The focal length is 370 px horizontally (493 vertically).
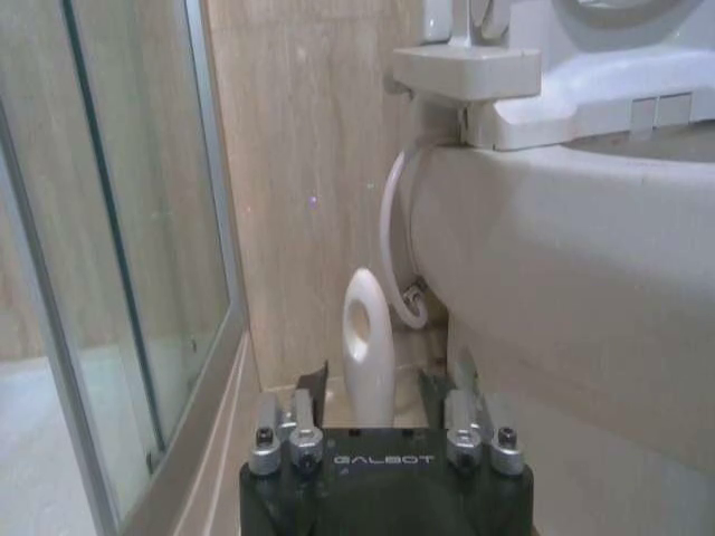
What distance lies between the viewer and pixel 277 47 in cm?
65.5

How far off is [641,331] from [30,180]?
497 millimetres

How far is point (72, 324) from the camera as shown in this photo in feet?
1.013

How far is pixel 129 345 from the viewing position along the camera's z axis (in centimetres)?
39.3

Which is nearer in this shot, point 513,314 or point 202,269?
point 513,314

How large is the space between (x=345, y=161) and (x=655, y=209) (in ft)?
1.679

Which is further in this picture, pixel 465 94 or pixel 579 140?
pixel 579 140

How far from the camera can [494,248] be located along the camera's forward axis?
0.411m

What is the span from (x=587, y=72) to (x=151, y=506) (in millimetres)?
640

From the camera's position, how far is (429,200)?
1.754 feet

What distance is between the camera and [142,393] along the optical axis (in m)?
0.406

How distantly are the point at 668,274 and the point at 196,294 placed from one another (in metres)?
0.595

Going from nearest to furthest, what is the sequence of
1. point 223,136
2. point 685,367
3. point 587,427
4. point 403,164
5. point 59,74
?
point 685,367 → point 59,74 → point 587,427 → point 403,164 → point 223,136

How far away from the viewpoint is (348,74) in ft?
2.197

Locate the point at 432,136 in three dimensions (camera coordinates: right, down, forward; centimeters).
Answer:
(11.0, -14.9, 52.5)

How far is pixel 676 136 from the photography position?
432 mm

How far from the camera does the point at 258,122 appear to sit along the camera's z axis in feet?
2.178

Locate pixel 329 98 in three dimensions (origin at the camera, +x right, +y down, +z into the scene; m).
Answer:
(-0.053, -0.243, 0.671)

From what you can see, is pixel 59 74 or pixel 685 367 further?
pixel 59 74

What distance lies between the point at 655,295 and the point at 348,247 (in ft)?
1.778

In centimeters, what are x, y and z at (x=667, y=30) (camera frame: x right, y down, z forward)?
(40.9, -23.9, 46.5)

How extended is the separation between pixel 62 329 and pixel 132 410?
113 millimetres

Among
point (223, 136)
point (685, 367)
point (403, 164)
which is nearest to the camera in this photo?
point (685, 367)
